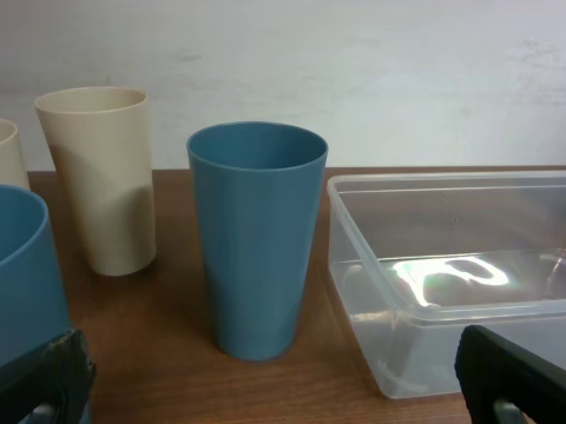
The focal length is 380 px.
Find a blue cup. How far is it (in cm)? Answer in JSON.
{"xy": [257, 159], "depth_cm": 29.0}
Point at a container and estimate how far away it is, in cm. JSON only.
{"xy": [464, 249], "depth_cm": 42.5}
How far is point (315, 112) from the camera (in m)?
0.600
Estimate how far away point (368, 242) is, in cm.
40.2
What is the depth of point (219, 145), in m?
0.274
